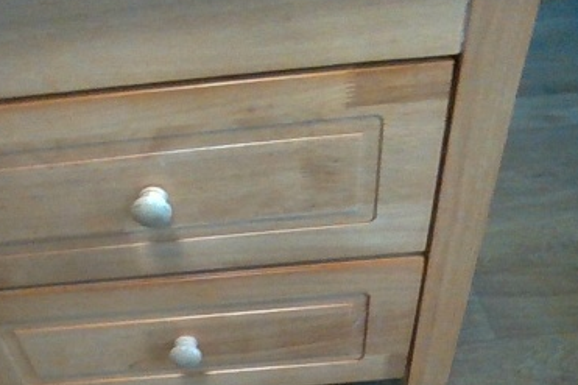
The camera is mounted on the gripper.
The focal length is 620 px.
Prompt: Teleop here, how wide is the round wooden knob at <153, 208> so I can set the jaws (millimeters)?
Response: 25 mm

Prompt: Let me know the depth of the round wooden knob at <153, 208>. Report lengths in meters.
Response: 0.389 m

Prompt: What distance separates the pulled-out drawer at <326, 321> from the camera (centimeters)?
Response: 49.3 cm

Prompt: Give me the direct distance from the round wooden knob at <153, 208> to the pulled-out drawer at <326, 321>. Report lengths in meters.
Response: 0.179 m

